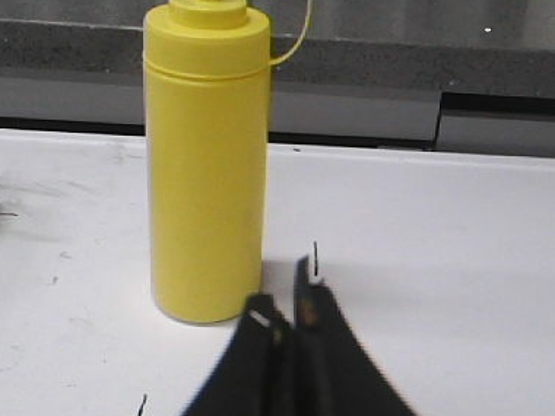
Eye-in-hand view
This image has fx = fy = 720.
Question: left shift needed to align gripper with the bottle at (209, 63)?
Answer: Yes.

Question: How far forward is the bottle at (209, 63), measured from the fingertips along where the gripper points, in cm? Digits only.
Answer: 22.0

